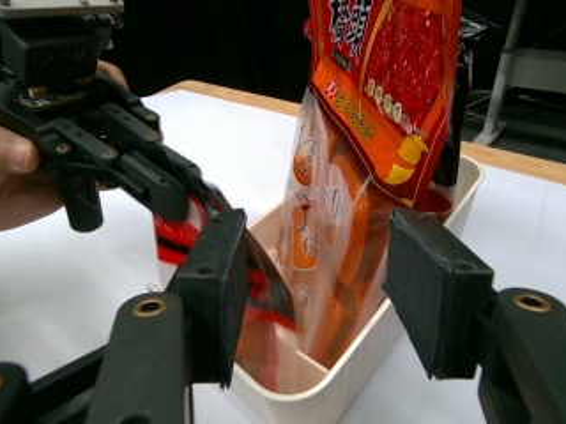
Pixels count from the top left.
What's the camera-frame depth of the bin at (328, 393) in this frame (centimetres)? 18.6 centimetres
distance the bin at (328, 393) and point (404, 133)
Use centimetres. 12.7 centimetres
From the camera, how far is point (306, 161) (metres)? 0.279 metres
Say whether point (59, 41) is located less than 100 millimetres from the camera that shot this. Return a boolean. false
